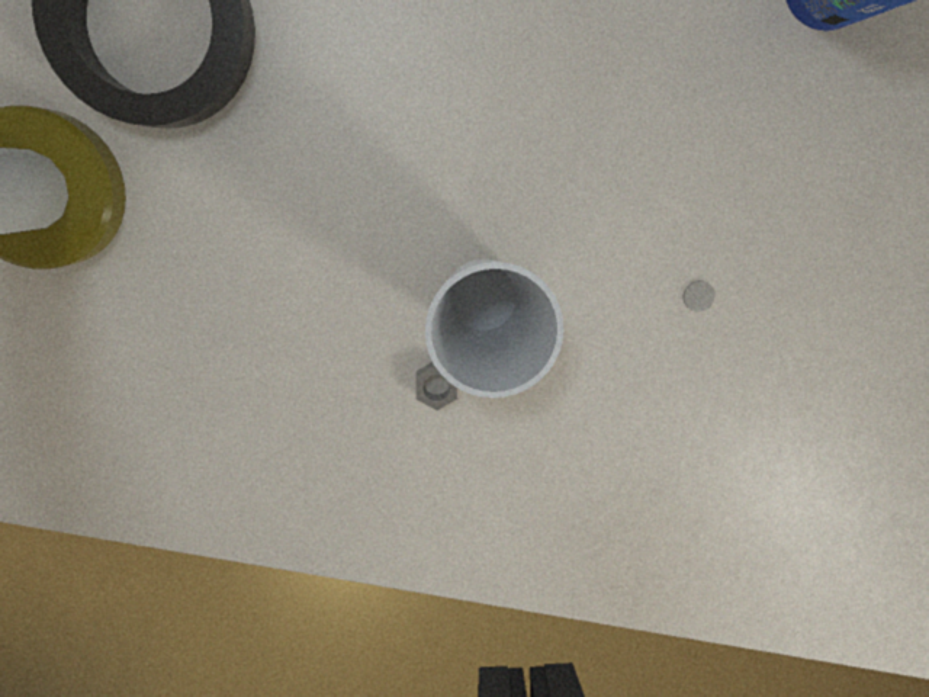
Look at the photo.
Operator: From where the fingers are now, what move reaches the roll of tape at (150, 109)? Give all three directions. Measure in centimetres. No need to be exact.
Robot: left by 17 cm, up by 11 cm and forward by 30 cm
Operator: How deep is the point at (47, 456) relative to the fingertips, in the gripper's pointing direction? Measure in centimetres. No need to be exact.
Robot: 32 cm
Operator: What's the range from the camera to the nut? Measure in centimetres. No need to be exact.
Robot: 43 cm
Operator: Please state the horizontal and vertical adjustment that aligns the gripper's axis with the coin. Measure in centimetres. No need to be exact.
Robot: right by 14 cm and up by 1 cm
